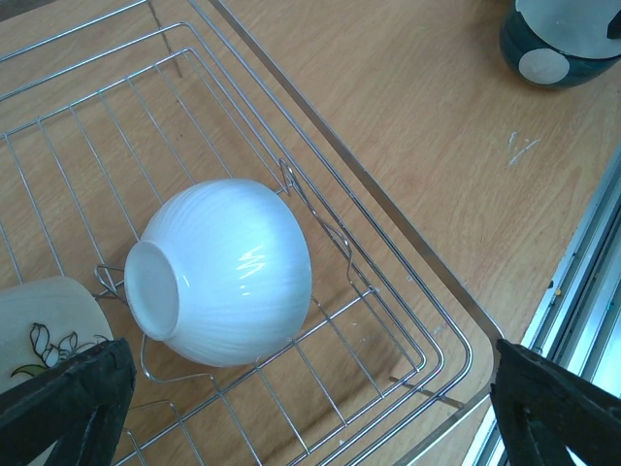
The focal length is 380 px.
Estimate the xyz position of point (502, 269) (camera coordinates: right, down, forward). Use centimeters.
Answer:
(16.3, 3.3, 31.6)

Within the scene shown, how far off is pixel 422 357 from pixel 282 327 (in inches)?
5.30

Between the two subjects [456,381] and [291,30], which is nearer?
[456,381]

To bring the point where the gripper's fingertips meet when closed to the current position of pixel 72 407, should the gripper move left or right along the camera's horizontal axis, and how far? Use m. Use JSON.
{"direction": "left", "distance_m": 0.046}

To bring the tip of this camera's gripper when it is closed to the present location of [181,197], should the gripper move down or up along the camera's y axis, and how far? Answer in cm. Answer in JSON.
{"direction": "up", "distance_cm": 5.2}

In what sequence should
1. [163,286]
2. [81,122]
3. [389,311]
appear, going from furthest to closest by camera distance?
1. [81,122]
2. [389,311]
3. [163,286]

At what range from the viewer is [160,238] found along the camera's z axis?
199 millimetres

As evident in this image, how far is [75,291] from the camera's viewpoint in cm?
18.7

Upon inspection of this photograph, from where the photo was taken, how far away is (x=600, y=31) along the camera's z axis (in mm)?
349

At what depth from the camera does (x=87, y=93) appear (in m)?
0.389

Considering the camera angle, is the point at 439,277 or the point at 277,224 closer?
the point at 277,224

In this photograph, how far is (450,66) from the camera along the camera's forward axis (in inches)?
15.85

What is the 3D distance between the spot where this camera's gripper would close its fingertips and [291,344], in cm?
20.3

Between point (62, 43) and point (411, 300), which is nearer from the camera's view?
point (411, 300)

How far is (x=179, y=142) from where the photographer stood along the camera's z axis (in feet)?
1.201

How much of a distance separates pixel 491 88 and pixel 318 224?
0.238 meters

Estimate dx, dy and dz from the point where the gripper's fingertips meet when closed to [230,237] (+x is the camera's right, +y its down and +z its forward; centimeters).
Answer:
(-4.0, -3.0, 9.9)

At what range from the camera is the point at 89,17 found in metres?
0.432

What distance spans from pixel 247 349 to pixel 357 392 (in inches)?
4.50

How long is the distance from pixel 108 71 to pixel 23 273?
224 mm

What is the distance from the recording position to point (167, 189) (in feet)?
1.133

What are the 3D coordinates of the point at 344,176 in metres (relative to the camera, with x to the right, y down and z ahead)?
(0.035, -0.050, 0.351)

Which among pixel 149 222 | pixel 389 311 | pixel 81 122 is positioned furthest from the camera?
pixel 81 122

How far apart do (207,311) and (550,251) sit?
11.45 inches

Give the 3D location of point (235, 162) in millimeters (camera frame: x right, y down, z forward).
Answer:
(-68, -63, 356)

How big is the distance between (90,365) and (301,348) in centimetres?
22.6

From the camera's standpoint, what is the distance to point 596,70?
35.3cm
